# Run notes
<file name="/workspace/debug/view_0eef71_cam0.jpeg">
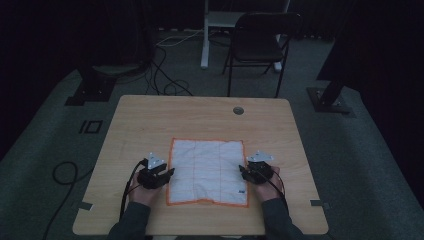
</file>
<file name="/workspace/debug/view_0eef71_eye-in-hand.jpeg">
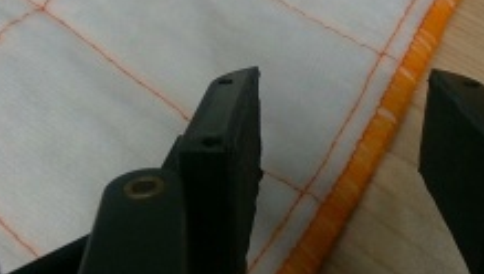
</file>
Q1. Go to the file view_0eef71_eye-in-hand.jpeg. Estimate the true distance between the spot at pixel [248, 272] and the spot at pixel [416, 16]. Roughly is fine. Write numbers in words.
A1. Nine centimetres

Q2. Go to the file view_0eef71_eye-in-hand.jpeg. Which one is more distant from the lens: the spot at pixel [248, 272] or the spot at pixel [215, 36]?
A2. The spot at pixel [215, 36]

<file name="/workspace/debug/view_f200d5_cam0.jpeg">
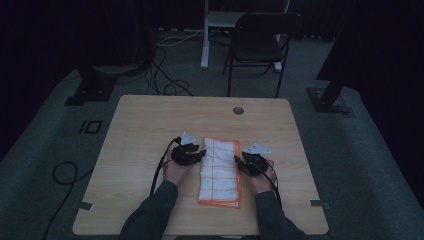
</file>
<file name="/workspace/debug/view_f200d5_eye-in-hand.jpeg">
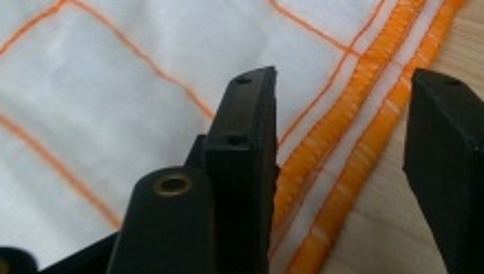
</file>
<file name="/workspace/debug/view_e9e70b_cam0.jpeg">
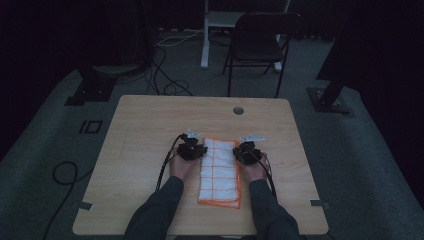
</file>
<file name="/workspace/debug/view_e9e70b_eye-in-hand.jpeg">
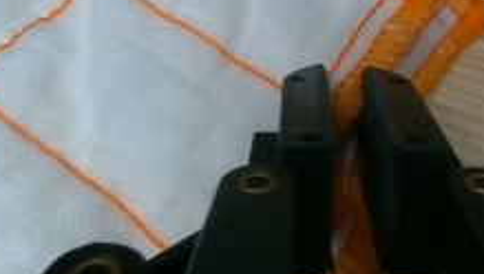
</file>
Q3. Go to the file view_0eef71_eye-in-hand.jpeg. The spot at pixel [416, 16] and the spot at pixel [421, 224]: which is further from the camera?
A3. The spot at pixel [416, 16]

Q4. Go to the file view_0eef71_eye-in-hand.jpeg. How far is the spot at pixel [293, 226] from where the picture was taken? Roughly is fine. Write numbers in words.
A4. Twelve centimetres

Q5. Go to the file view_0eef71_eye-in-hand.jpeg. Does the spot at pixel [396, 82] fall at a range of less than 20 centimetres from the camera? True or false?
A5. True

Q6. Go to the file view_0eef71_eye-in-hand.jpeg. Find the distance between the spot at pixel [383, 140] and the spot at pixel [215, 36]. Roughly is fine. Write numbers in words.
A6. Five centimetres

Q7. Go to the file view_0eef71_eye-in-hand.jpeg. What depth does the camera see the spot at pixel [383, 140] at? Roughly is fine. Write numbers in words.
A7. Twelve centimetres

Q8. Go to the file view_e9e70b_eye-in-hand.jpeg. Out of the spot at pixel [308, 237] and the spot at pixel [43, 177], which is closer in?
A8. The spot at pixel [308, 237]

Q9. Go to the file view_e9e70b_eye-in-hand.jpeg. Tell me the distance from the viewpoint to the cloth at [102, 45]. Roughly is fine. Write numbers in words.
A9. Eleven centimetres

